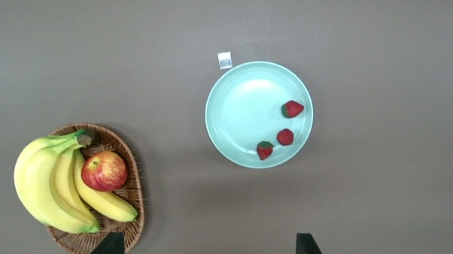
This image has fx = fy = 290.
[INFO] jaw alignment to the small white tag at <224, 60>: Right: 0.000 m, then up: 0.158 m.
[INFO] remaining gripper advance to the small white tag at <224, 60>: 0.402 m.
